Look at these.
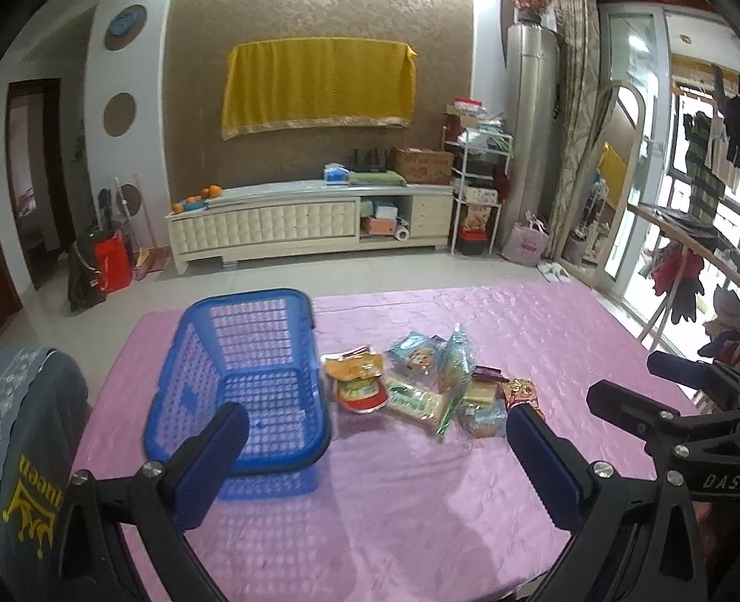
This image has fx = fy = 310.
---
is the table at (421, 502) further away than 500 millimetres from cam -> No
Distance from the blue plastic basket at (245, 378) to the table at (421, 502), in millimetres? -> Approximately 291 millimetres
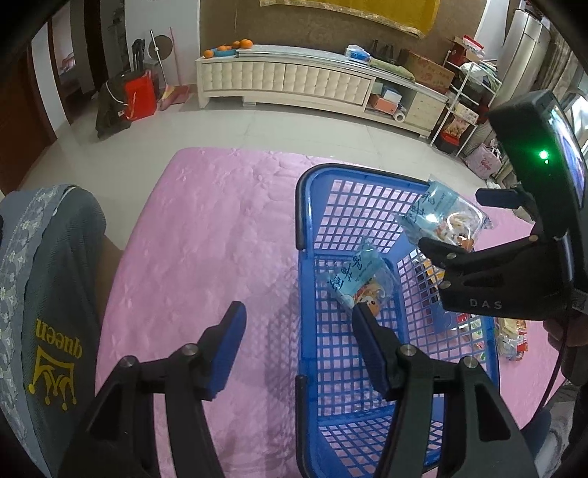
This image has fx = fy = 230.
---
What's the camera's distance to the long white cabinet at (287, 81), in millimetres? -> Approximately 1061 millimetres
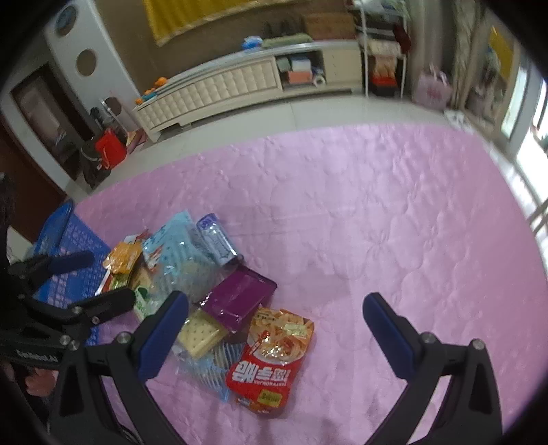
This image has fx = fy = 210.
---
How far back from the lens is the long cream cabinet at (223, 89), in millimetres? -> Approximately 1106 millimetres
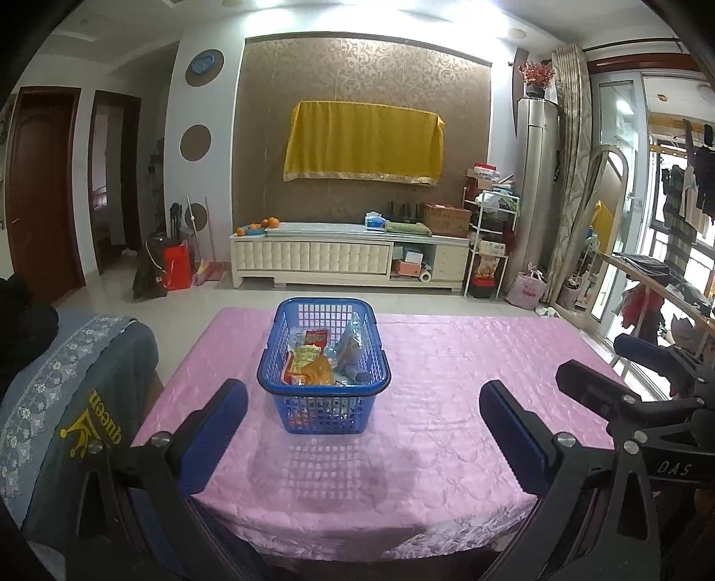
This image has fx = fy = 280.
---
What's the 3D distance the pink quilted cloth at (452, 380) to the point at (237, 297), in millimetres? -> Approximately 1490 millimetres
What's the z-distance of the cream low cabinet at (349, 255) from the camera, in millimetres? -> Approximately 1737 millimetres
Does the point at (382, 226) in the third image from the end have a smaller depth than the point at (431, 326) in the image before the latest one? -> No
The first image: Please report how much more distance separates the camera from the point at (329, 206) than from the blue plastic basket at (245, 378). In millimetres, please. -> Approximately 1123 millimetres
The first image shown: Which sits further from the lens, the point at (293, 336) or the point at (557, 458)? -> The point at (293, 336)
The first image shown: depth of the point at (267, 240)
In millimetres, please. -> Approximately 1548 millimetres
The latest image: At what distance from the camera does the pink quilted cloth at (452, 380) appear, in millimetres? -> Approximately 508 millimetres
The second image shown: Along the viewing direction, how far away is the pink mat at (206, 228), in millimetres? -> Approximately 274 millimetres
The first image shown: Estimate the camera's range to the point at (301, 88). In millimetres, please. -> Approximately 1363 millimetres
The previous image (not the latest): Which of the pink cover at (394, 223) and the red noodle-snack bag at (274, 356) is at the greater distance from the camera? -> The pink cover
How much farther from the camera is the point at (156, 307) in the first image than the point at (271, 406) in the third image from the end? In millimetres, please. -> 1063 millimetres
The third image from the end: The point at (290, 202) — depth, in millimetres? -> Approximately 313 millimetres
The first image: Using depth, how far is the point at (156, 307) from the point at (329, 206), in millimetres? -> Approximately 1033 millimetres
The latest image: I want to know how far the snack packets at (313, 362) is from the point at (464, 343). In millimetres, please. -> Approximately 373 millimetres
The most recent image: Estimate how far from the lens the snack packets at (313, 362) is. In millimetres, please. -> Approximately 456 millimetres
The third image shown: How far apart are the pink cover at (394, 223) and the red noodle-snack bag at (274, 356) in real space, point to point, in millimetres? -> Approximately 191 millimetres
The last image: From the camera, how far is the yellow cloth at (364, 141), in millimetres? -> Approximately 1658 millimetres
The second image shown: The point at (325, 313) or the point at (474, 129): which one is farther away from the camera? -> The point at (474, 129)
